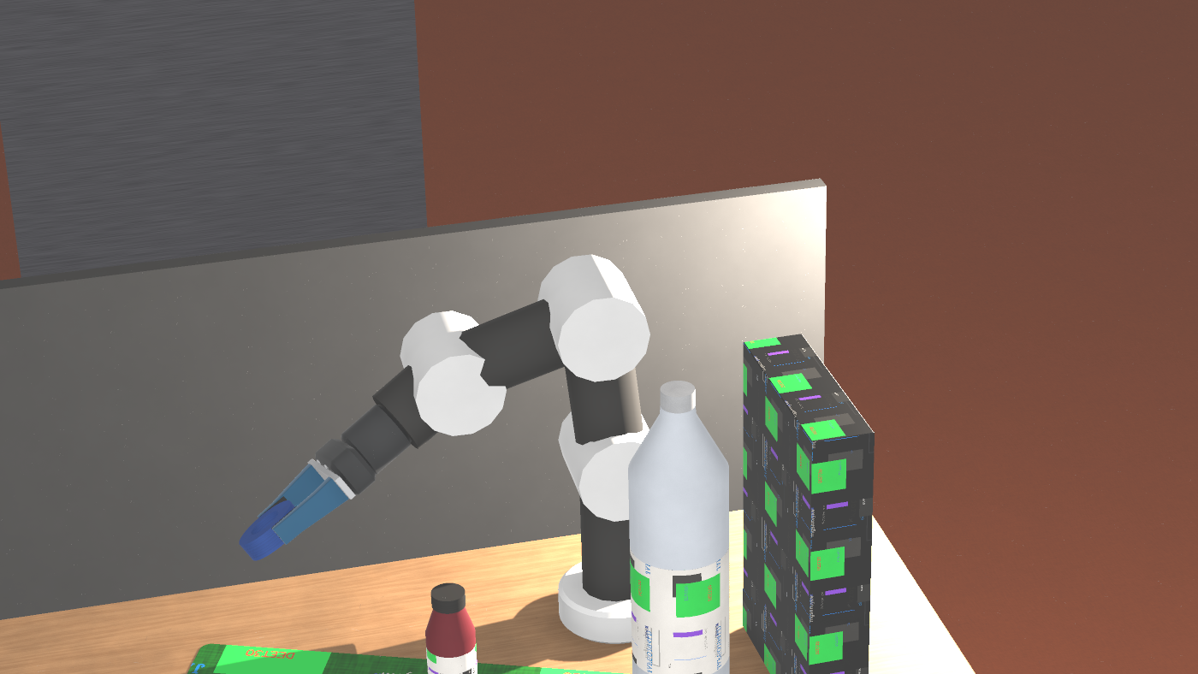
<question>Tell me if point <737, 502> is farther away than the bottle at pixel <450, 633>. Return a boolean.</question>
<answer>True</answer>
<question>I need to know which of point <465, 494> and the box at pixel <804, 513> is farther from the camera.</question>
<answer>Point <465, 494></answer>
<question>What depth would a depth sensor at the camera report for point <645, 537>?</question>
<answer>2.39 meters</answer>
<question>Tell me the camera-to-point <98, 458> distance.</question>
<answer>2.75 meters</answer>
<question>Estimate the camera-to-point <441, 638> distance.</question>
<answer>2.41 meters</answer>
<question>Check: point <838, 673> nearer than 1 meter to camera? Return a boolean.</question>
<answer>False</answer>
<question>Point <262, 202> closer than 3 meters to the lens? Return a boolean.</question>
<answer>False</answer>
